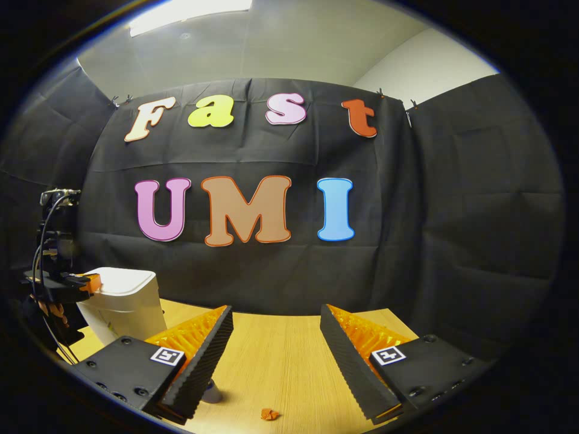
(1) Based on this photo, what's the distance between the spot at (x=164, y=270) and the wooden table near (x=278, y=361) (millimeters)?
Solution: It's about 664 millimetres.
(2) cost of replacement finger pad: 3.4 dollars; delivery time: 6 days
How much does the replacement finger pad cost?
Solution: The replacement finger pad costs 3.4 dollars.
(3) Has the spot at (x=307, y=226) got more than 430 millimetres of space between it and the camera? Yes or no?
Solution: Yes
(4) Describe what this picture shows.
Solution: A wide-angle view shows two open gripper fingers over a light wooden table with a small orange-brown piece on it, a white container to the left, and colourful letters reading "Fast UMI" on a black cloth backdrop.
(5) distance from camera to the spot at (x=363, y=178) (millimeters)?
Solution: That's 867 millimetres.
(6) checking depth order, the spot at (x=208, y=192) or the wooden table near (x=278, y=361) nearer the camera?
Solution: It's the wooden table near (x=278, y=361).
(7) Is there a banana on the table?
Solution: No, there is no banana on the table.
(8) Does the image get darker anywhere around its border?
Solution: Yes, the corners are black because of the round fisheye view.
